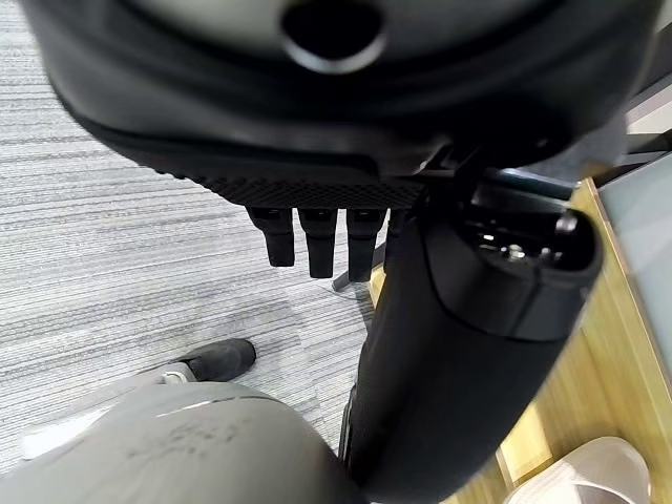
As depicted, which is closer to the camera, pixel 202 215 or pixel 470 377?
pixel 470 377

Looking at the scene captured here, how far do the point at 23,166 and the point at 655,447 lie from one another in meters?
0.957

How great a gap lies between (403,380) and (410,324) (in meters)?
0.012

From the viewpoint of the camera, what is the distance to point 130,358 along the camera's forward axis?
1.621 ft

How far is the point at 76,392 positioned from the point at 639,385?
2.513 feet

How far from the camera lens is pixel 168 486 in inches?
2.47

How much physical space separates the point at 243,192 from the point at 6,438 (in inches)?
25.03

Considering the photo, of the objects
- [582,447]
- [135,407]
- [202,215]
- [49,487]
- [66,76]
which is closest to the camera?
[66,76]

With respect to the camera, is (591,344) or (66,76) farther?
(591,344)

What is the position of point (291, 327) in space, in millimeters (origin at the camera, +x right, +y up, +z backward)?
(-108, -114, -571)

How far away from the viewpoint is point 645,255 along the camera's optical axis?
371 millimetres

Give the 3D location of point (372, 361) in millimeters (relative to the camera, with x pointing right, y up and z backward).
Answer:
(5, -21, -69)

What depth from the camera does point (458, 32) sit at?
0.040 metres

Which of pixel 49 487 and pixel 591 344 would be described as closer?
pixel 49 487

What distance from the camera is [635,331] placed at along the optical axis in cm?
37.9

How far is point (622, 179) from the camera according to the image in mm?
378

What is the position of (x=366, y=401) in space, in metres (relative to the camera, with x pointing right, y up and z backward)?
(0.003, -0.031, -0.072)

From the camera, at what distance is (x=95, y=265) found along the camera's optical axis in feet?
1.633

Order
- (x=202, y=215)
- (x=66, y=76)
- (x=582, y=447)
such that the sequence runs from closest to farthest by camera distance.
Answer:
(x=66, y=76)
(x=582, y=447)
(x=202, y=215)

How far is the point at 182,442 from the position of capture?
0.076 m

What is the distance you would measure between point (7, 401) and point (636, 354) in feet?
2.761

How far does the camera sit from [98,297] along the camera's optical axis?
0.493m

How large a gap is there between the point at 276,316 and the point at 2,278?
40.0cm
